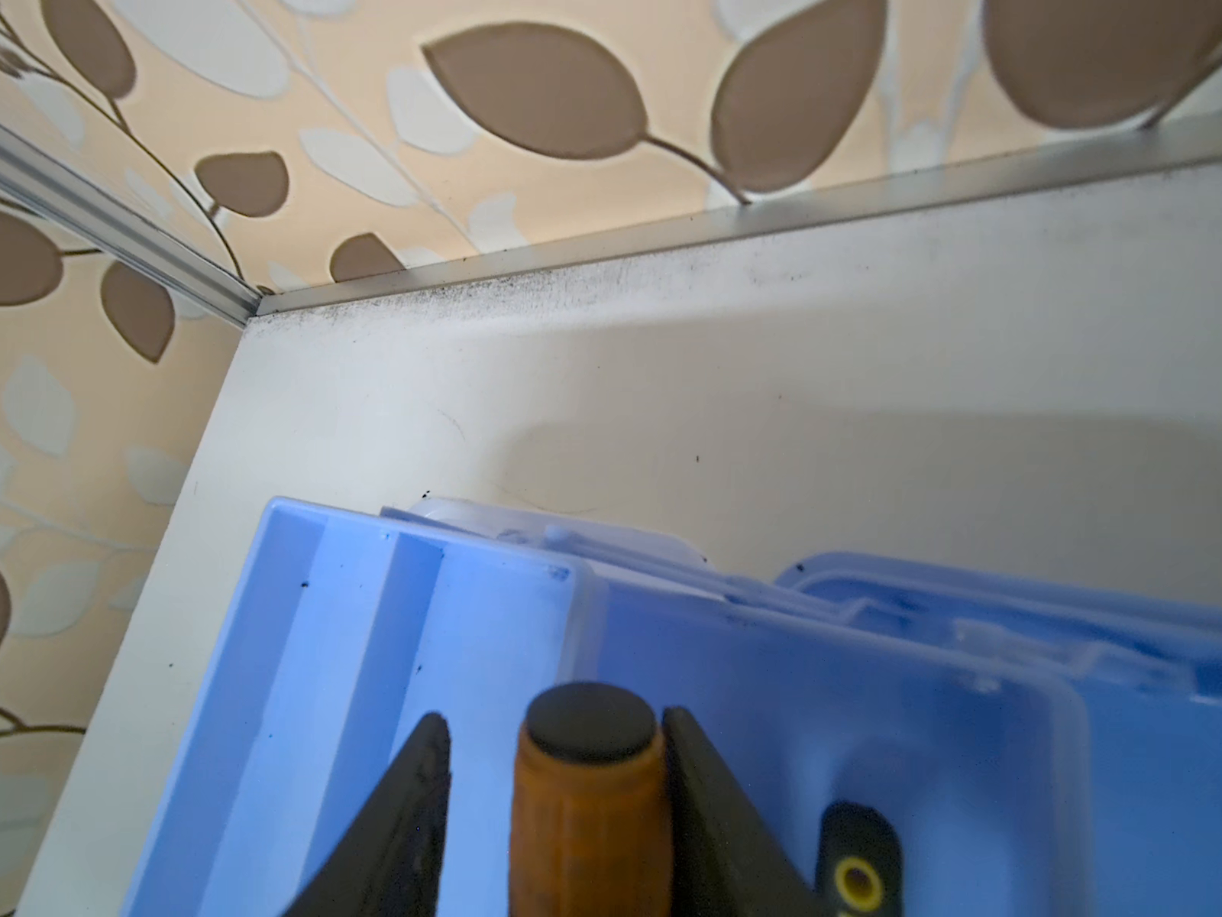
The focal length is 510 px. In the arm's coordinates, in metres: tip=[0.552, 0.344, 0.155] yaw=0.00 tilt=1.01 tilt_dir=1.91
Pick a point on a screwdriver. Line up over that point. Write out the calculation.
Screwdriver: pixel (587, 811)
Spot straight below the gripper: (547, 739)
Error right in the picture ≈ 0.016 m
Error up in the picture ≈ -0.007 m
Picture right, in the arm's axes = (cos(yaw), sin(yaw)) = (cos(0.00), sin(0.00)) = (1.000, 0.000)
Picture up, in the arm's axes = (-sin(yaw), cos(yaw)) = (0.000, 1.000)
Move = error right · picture right + error up · picture up = 0.016 · (1.000, 0.000) + (-0.007) · (0.000, 1.000) = (0.016, -0.007) m
Goal = tip + move = (0.552, 0.344) + (0.016, -0.007) = (0.568, 0.337) m
Length of the move = √(0.016² + (-0.007)²) = 0.017 m
Lined up already (within 0.02 m)? 0.017 < 0.02, so yes
